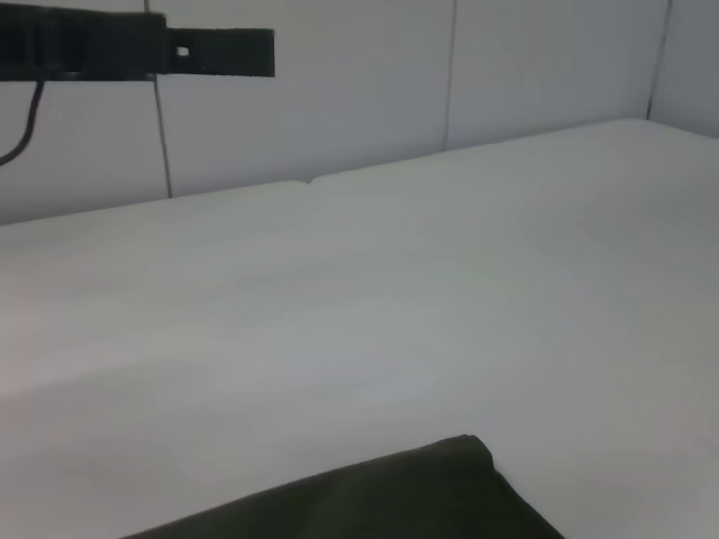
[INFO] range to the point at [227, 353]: 19 inches.
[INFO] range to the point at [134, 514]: 14 inches.
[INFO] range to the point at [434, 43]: 35 inches.
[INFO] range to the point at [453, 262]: 25 inches.
